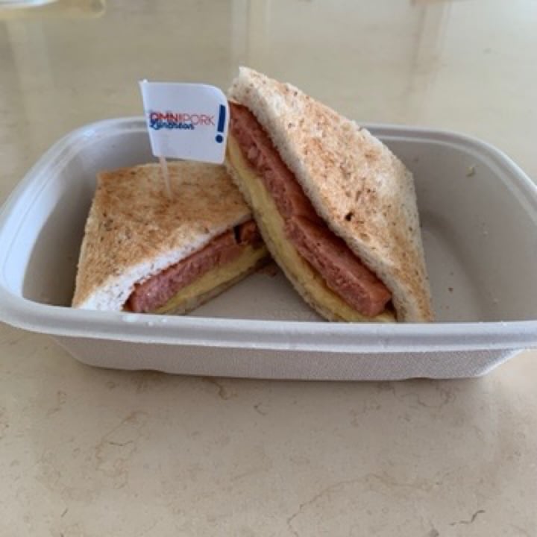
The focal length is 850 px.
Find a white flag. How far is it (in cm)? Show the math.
Location: (186, 120)
Edge pixels: (140, 89), (225, 147)
Size in pixels = √((225 - 140)² + (147 - 89)²) = 103 px
Actual size ≈ 3.8 cm
Distance = focal length · actual size / size in pixels = 850 · 3.8 / 103 = 31.4 cm
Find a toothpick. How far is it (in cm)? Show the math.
Location: (165, 177)
Edge pixels: (162, 156), (169, 198)
Size in pixels = √((169 - 162)² + (198 - 156)²) = 43 px
Actual size ≈ 1.7 cm
Distance = focal length · actual size / size in pixels = 850 · 1.7 / 43 = 33.6 cm
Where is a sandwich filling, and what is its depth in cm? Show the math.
Location: (307, 221)
Edge pixels: (230, 104), (376, 315)
Size in pixels = √((376 - 230)² + (315 - 104)²) = 257 px
Actual size ≈ 10.0 cm
Distance = focal length · actual size / size in pixels = 850 · 10.0 / 257 = 33.1 cm
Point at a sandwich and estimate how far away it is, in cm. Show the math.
Location: (329, 203)
Edge pixels: (239, 71), (409, 320)
Size in pixels = √((409 - 239)² + (320 - 71)²) = 301 px
Actual size ≈ 11.9 cm
Distance = focal length · actual size / size in pixels = 850 · 11.9 / 301 = 33.6 cm
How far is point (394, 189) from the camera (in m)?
0.354
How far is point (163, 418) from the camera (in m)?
0.292
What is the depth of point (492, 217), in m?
0.348
